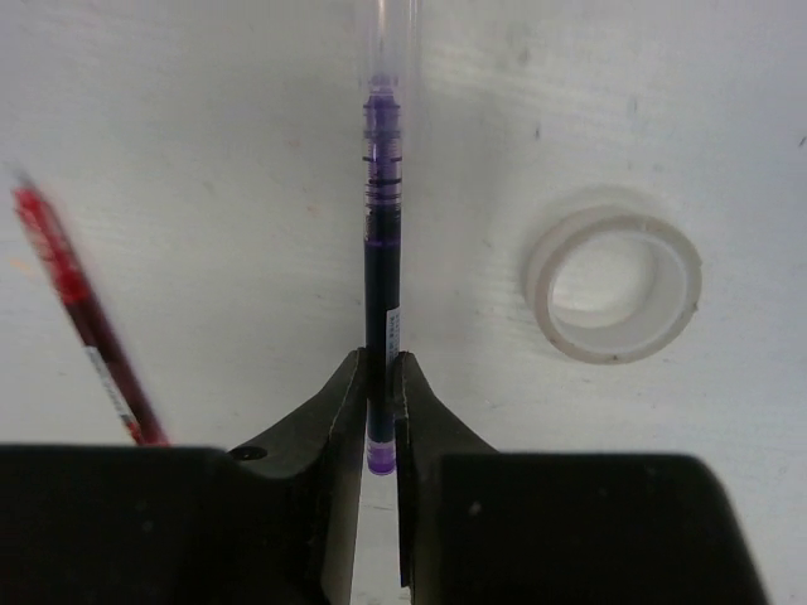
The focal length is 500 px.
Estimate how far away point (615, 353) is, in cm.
17.9
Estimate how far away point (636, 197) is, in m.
0.160
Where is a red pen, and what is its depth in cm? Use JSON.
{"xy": [46, 233], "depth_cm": 17.0}
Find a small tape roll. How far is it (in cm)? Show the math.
Pixel: (665, 309)
Endpoints: (527, 266), (696, 308)
Apparent size = √((696 − 527)² + (308 − 266)²) = 174 px
Physical size ≈ 6.2 cm
Distance = focal length × physical size / apparent size = 500 × 6.2 / 174 = 17.8 cm
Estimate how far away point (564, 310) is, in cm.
17.4
